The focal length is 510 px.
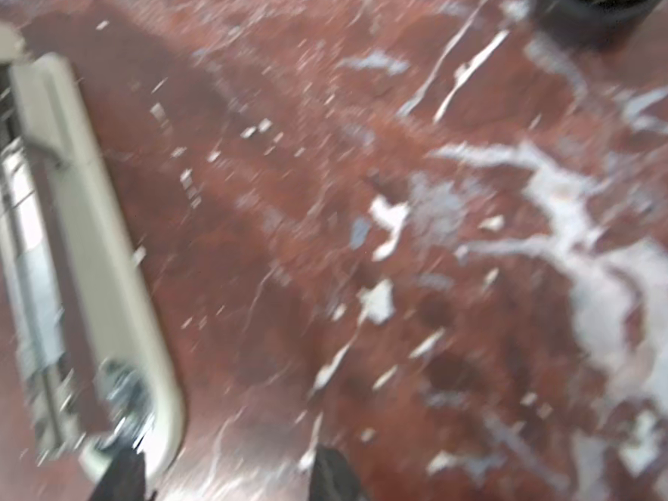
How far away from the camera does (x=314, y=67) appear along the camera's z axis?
0.173 meters

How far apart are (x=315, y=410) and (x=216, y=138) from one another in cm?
8.9

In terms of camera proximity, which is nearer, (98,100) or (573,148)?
(573,148)

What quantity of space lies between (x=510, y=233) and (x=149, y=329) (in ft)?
0.367

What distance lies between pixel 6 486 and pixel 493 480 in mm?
155

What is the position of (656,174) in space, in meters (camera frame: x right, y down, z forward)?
(0.081, -0.020, 0.153)

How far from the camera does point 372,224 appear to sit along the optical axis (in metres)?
0.162

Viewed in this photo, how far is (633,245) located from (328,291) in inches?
3.11

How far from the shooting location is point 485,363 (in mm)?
153

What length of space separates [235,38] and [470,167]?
0.301 feet

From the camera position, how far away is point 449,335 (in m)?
0.155

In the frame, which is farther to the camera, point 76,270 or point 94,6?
point 94,6

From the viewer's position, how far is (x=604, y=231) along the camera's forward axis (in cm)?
15.3

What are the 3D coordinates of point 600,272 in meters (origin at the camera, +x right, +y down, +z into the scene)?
(0.066, 0.004, 0.152)

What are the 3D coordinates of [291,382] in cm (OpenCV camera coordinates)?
(-1.4, 3.6, 16.0)

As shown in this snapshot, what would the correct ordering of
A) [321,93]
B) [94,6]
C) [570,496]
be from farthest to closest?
[94,6] → [321,93] → [570,496]

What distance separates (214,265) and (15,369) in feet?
0.281

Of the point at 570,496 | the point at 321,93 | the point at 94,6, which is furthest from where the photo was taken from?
the point at 94,6

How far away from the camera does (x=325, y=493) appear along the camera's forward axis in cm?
8.8

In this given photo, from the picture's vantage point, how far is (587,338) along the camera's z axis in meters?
0.150

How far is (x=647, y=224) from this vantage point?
15.2cm

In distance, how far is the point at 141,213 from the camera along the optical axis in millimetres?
176
